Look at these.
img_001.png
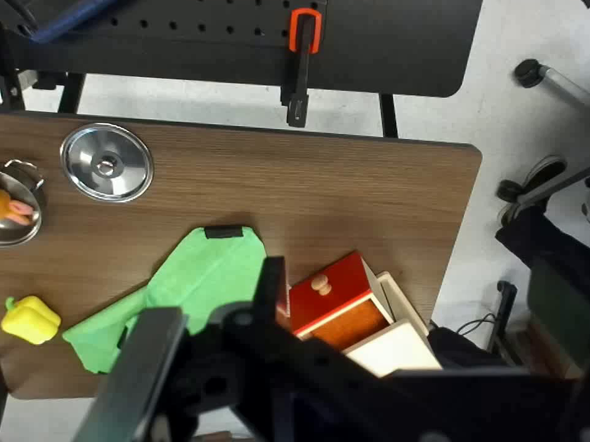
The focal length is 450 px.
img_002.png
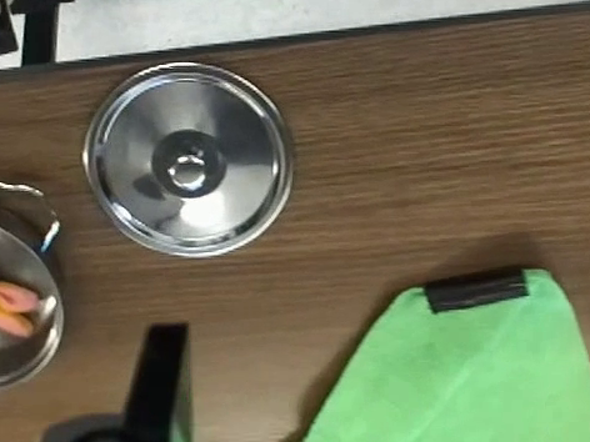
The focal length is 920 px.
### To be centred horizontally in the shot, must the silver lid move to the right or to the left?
Right

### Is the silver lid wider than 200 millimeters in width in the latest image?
No

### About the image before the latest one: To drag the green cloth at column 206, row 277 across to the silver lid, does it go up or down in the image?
Up

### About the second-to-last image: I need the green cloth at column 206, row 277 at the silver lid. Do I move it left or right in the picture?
Left

